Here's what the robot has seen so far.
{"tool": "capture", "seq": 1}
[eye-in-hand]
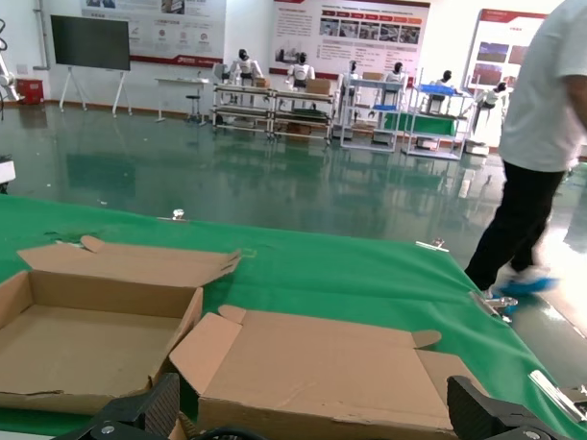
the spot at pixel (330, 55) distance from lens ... 6.79 meters.
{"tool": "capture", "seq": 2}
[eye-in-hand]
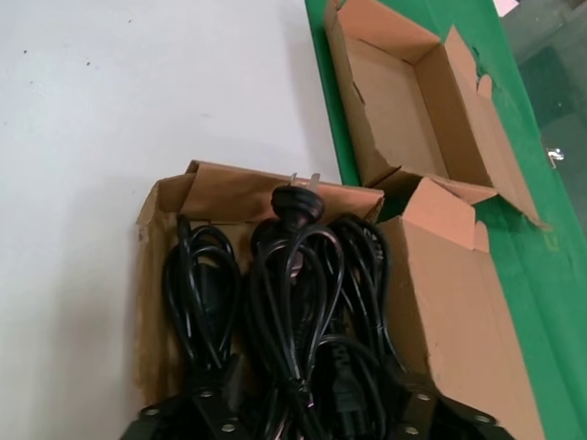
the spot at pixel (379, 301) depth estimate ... 0.30 meters.
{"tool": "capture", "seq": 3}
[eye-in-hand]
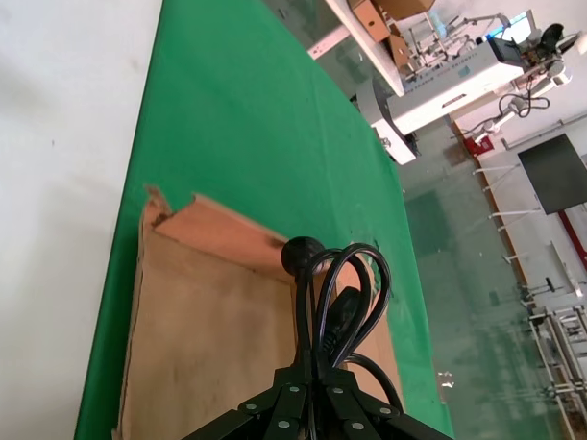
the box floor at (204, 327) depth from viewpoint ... 0.28 meters.
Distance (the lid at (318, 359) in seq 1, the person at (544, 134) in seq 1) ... 1.68 meters.
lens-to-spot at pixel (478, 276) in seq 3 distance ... 4.82 meters.
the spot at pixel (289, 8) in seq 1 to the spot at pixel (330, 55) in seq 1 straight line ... 1.06 meters.
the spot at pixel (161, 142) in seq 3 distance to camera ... 0.32 meters.
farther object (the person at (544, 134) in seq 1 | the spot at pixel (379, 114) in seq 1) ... The spot at pixel (379, 114) in seq 1.
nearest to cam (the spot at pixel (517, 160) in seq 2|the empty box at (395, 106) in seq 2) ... The empty box at (395, 106) in seq 2.
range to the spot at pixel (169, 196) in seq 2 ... 0.25 meters.
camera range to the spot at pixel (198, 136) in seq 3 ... 0.36 meters.
